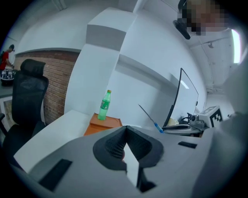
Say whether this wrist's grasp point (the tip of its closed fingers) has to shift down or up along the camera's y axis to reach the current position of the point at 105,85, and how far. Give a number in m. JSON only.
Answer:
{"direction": "up", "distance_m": 0.169}

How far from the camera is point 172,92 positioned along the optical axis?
38.19 inches

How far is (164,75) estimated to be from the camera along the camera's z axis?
2.290 ft

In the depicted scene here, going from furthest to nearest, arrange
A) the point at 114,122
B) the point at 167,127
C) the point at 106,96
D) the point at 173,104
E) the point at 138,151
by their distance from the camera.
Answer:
the point at 173,104 > the point at 114,122 > the point at 106,96 > the point at 167,127 > the point at 138,151

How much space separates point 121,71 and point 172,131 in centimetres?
76.1

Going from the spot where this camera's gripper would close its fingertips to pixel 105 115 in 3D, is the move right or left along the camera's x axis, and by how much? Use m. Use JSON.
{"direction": "left", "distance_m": 0.158}

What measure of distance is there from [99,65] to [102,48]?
202 mm

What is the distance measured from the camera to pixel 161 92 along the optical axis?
0.91m

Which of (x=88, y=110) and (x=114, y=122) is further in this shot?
(x=88, y=110)

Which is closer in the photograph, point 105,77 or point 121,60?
point 105,77

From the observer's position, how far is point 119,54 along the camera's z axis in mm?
537

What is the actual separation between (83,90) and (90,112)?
0.22 m

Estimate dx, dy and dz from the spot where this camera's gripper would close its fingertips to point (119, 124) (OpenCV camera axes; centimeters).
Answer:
(-5.4, 16.5, 34.1)

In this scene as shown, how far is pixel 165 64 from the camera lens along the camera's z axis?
2.227 ft

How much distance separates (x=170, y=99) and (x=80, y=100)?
1.41 meters

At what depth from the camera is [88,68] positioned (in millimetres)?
476

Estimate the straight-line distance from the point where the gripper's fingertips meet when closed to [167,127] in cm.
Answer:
13.7

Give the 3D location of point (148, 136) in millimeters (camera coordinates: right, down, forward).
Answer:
(32, 52, 67)

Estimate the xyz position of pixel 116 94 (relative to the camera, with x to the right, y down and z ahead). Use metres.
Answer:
(-0.103, -0.047, 0.750)

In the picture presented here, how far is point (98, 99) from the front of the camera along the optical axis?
1.760 ft

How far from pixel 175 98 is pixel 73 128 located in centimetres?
109.2

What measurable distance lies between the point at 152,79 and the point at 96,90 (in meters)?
0.79

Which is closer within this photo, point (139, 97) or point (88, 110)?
point (88, 110)

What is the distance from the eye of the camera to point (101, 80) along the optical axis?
0.52 meters

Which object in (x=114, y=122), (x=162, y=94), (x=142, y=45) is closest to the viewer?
(x=114, y=122)

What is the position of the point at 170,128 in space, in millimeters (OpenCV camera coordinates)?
(145, 95, 144)
